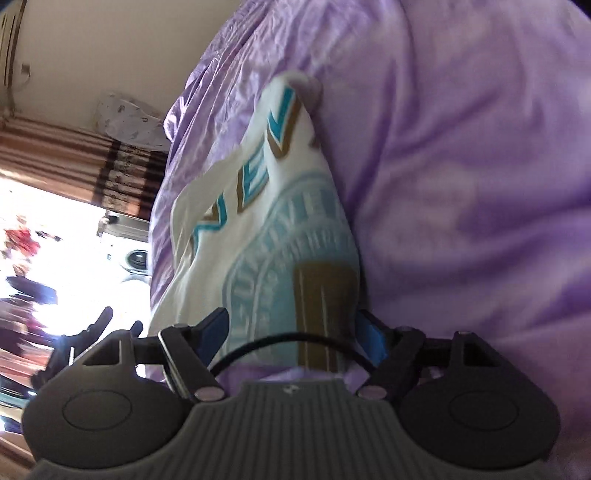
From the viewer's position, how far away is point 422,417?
0.149 feet

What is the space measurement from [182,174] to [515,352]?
2.050 feet

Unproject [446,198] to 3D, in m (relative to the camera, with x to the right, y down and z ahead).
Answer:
(0.078, -0.025, 0.125)

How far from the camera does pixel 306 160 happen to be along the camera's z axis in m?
0.194

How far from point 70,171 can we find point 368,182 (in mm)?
1887

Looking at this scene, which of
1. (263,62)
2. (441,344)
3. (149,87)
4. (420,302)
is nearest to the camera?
(441,344)

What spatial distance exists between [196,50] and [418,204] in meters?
1.982

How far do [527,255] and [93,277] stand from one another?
9.424 feet

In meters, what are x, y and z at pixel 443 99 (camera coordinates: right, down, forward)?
(0.091, -0.090, 0.132)

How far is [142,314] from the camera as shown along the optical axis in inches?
96.33

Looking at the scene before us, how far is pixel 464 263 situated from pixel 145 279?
2638 millimetres

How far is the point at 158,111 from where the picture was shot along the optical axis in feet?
5.759

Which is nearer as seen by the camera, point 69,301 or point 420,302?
point 420,302

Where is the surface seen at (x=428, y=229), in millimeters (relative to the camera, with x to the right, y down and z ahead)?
(70, -10, 131)

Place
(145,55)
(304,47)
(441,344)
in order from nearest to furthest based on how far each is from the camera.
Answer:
(441,344) → (304,47) → (145,55)

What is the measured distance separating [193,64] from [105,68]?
0.677 m

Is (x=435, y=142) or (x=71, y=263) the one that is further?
(x=71, y=263)

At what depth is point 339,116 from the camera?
22.6cm

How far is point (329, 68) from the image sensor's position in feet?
0.860

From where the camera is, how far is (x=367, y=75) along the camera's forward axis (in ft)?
0.677

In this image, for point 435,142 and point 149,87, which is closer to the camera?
point 435,142

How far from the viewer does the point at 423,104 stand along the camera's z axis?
5.79 inches

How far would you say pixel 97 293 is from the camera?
2.142 metres
